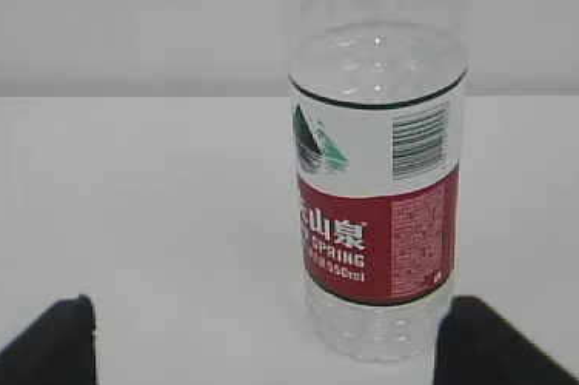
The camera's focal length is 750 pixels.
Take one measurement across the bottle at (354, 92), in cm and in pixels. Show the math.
Physical size ≈ 5.9 cm
Opposite edges: (290, 94), (464, 91)
Apparent size = √((464 - 290)² + (94 - 91)²) = 174 px
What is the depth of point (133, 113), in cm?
51.5
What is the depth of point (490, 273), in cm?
35.3
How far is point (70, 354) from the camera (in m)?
0.106
